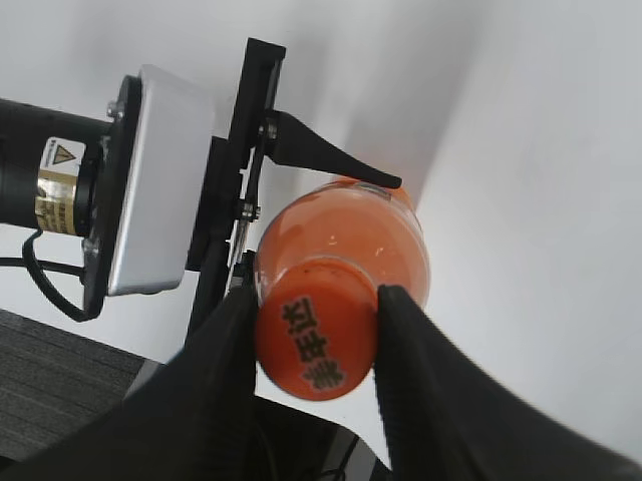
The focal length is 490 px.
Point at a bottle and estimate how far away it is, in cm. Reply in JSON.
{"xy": [346, 239], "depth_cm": 15.4}
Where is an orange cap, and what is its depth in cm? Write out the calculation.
Pixel: (317, 315)
Opposite edges: (316, 260), (316, 400)
Size in the image = 400 - 260 = 140 px
Physical size ≈ 3.3 cm
Distance = focal length * physical size / size in the image = 490 * 3.3 / 140 = 11.6 cm
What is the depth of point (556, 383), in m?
0.34
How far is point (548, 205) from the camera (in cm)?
32.4
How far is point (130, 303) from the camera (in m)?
0.39
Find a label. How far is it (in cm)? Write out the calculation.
Pixel: (63, 154)
Opposite edges: (53, 231), (64, 139)
Size in the image = sqrt((64 - 53)^2 + (231 - 139)^2) = 93 px
Physical size ≈ 4.2 cm
Distance = focal length * physical size / size in the image = 490 * 4.2 / 93 = 22.1 cm
